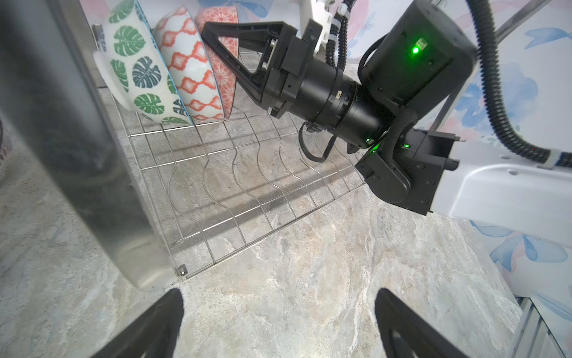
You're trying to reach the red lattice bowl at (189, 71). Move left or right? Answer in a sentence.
Relative to the end effector, the red lattice bowl at (189, 71) falls on the left.
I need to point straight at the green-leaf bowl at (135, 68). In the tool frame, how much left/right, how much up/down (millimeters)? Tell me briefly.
Go 124 mm left and 93 mm up.
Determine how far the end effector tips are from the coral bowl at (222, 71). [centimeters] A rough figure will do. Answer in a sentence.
Measured at the fingertips, my distance to the coral bowl at (222, 71) is 21 cm.
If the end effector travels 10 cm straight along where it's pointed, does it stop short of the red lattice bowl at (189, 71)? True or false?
True.
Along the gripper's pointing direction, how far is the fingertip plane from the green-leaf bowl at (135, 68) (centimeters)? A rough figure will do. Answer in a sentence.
The approach-axis offset between the TCP and the green-leaf bowl at (135, 68) is 14 cm.
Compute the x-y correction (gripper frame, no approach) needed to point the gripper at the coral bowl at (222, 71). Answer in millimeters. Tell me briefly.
Go 59 mm left and 91 mm up.
